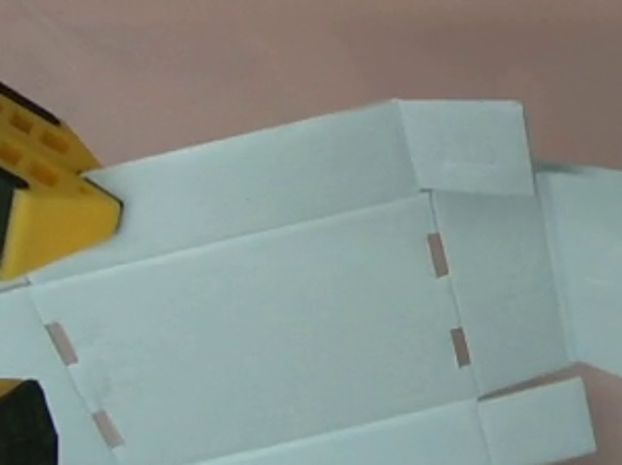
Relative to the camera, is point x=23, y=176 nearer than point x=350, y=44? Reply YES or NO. YES
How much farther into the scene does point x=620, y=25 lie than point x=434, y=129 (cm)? 27.5 cm
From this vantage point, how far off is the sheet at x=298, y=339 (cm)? 31.5 cm
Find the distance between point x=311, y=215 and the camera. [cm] 29.0 cm
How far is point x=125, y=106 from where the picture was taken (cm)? 72.0 cm
